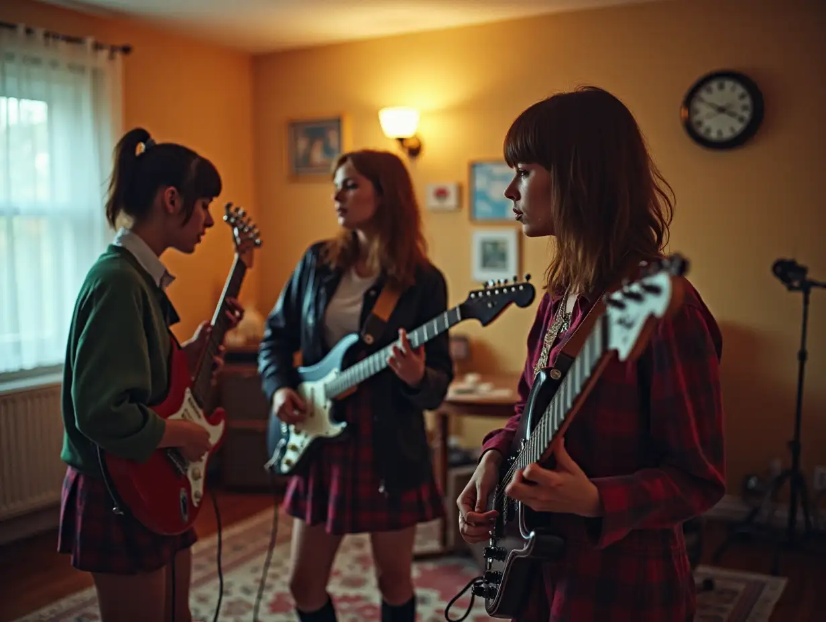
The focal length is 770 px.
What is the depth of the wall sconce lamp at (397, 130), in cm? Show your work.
Edges: (411, 108), (411, 159)
Physical span ≈ 27.3 cm
Span in the image = 159 - 108 = 51 px
Distance from the camera = focal length · physical span / span in the image = 770 · 27.3 / 51 = 412.2 cm
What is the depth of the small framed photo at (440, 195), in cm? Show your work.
Edges: (425, 196), (460, 196)
Physical span ≈ 19.2 cm
Span in the image = 460 - 425 = 35 px
Distance from the camera = focal length · physical span / span in the image = 770 · 19.2 / 35 = 422.4 cm
